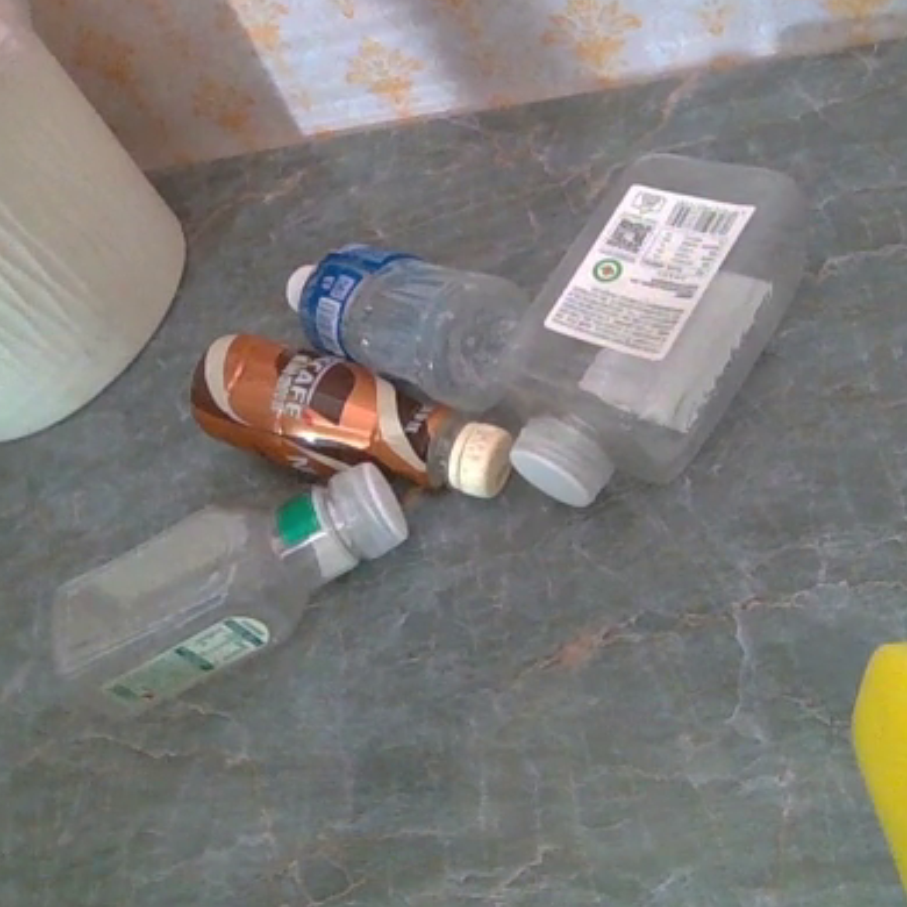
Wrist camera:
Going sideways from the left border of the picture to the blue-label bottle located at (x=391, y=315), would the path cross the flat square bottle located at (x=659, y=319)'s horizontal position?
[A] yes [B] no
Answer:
[B] no
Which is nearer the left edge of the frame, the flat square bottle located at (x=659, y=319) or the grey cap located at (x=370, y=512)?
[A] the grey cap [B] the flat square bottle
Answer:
[A] the grey cap
